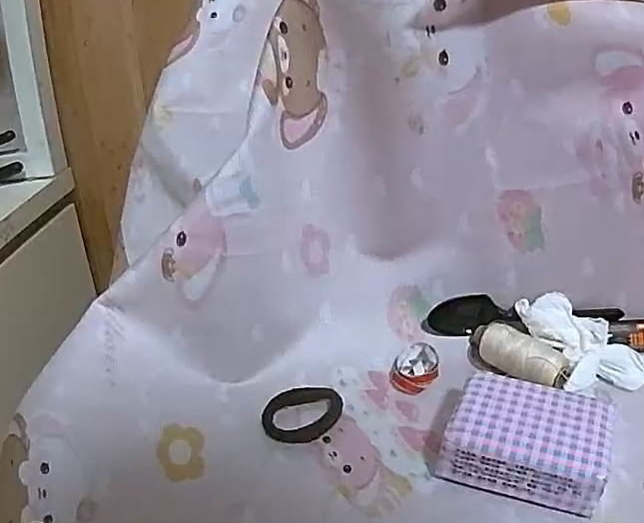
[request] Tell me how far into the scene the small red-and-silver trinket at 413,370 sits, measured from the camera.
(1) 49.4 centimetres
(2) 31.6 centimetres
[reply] 2
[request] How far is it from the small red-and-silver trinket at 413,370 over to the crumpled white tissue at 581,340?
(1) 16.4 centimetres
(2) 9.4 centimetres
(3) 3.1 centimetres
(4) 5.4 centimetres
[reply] 2
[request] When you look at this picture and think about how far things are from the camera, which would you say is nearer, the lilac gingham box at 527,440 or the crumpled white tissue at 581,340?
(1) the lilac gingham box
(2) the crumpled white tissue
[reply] 1
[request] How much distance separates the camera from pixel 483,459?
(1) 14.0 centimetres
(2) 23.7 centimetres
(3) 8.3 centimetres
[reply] 2
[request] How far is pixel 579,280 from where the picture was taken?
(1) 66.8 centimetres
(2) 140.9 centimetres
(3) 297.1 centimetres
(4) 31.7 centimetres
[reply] 4
